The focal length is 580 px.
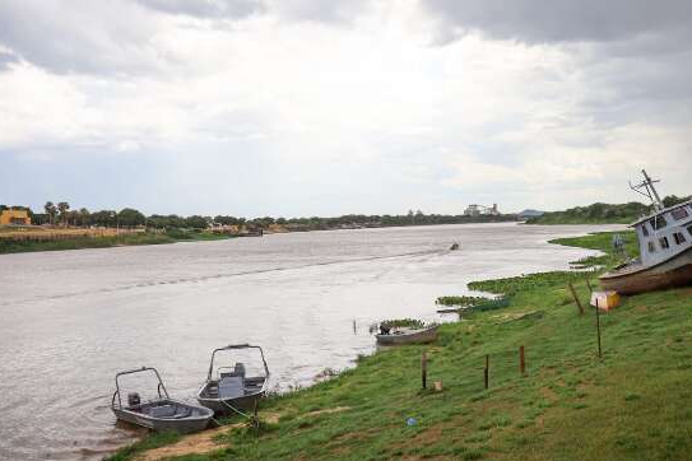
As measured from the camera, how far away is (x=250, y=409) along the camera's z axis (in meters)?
28.1

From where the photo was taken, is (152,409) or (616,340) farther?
(152,409)

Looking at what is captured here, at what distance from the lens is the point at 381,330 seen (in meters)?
41.7

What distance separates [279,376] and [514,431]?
21.8 metres

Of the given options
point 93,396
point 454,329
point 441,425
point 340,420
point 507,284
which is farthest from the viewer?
point 507,284

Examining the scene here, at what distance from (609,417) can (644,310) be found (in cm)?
1637

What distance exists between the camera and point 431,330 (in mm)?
38514

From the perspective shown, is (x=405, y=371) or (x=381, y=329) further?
(x=381, y=329)

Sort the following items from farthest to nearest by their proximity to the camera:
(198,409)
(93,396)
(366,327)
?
1. (366,327)
2. (93,396)
3. (198,409)

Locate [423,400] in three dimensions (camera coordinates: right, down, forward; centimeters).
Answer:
(293, 641, 2181)

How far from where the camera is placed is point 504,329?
3653cm

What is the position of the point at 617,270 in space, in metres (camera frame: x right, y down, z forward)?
(16.94, 2.51, 35.86)

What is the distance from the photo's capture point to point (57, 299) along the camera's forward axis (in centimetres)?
7774

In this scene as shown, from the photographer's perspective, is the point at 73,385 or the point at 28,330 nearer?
the point at 73,385

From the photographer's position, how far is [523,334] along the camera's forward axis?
31.9 m

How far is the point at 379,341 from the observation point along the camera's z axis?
3972 centimetres

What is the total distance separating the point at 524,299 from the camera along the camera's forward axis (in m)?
51.3

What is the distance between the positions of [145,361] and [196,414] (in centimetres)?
1646

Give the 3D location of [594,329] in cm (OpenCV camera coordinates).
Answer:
(1181, 470, 2732)

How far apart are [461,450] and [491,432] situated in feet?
4.22

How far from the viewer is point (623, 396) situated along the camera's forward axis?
15193mm

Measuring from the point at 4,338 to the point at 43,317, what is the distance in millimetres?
11413

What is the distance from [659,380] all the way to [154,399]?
78.0ft
